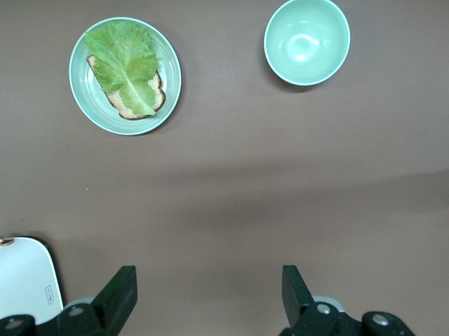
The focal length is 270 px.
- measured depth of the green bowl @ (307, 34): 460 millimetres.
- left/right shift for the green bowl @ (307, 34): Right by 148 millimetres.
- vertical error from the gripper axis to the green bowl @ (307, 34), wrist view: Up by 268 millimetres.
